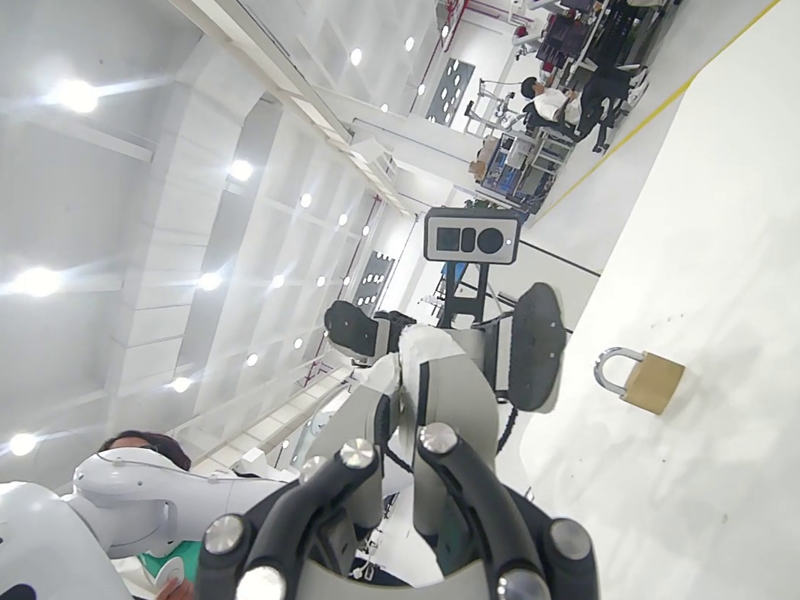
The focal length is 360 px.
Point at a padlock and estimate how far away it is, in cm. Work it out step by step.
Position in the image: (653, 378)
Edge pixels: (625, 401), (645, 353)
Size in the image = sqrt((645 - 625)^2 + (401 - 353)^2) = 52 px
Actual size: about 4.1 cm
Distance from the camera = focal length * actual size / size in the image = 360 * 4.1 / 52 = 28.4 cm
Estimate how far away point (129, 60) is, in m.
2.389
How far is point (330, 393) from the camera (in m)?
6.777
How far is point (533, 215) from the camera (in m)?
5.882
